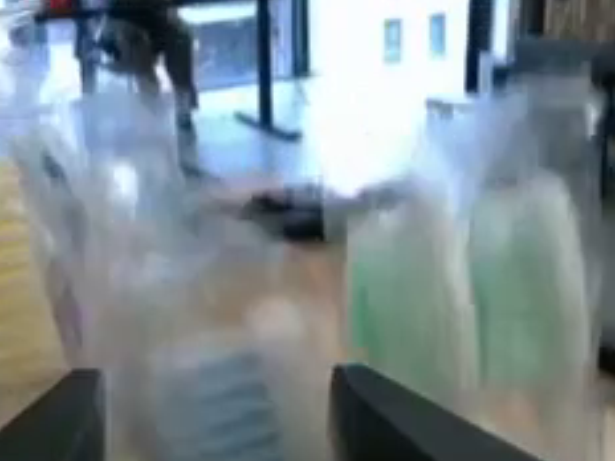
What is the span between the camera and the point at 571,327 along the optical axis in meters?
0.13

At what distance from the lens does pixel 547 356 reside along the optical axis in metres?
0.13

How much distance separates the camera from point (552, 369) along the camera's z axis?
0.13 m

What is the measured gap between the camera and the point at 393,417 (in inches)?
3.64

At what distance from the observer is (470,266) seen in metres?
0.13

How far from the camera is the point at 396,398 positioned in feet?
0.32

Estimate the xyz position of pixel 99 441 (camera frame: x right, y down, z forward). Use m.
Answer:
(-0.022, 0.023, 0.090)

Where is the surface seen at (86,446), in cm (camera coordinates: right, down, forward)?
(-2.2, 2.1, 8.3)

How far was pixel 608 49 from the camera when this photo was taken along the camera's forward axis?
349.3 centimetres

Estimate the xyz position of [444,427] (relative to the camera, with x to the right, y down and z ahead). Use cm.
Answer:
(1.3, 2.0, 9.0)

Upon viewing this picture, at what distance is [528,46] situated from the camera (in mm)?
3754

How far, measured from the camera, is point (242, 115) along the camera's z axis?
4.67 m
